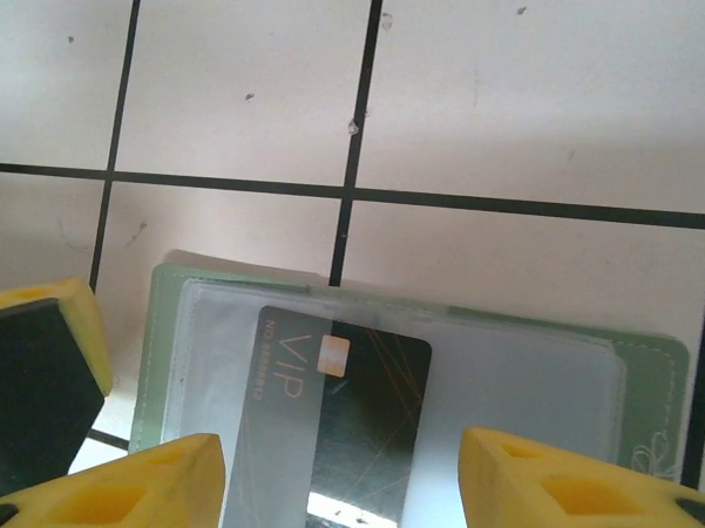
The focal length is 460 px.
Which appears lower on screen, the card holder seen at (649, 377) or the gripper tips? In the photo, the gripper tips appear lower than the card holder seen at (649, 377).
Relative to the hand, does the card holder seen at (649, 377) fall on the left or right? Right, no doubt.
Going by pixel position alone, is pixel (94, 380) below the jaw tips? No.
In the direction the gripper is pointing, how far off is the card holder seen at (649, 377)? That'd be 27 mm.
